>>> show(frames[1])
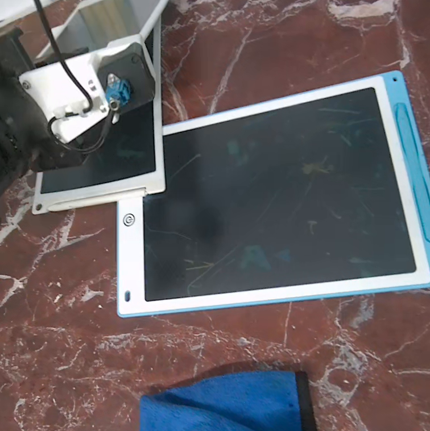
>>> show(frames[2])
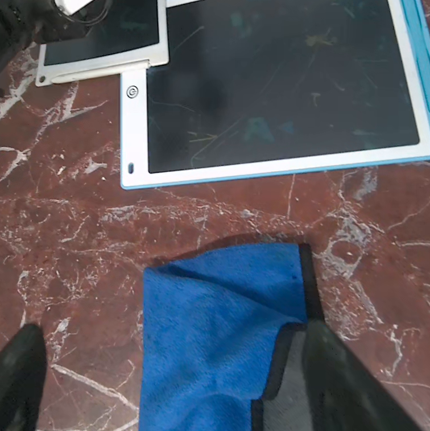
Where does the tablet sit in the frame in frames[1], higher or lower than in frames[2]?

lower

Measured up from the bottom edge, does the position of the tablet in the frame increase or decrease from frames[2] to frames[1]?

decrease

